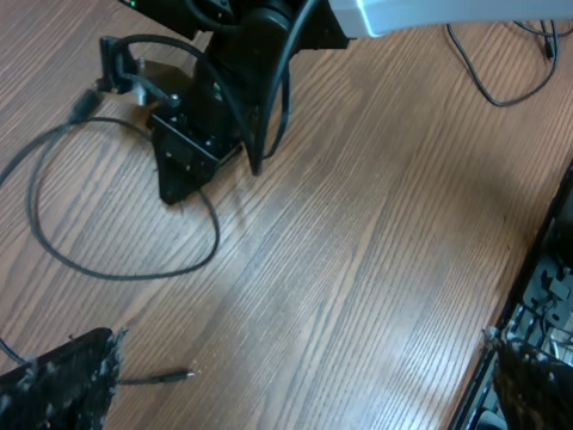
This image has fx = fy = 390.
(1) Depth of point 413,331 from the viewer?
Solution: 44.3 cm
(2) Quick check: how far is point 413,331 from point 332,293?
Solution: 10.9 cm
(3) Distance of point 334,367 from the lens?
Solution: 42.1 cm
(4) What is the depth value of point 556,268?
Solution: 45.9 cm
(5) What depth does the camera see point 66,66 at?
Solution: 41.6 cm
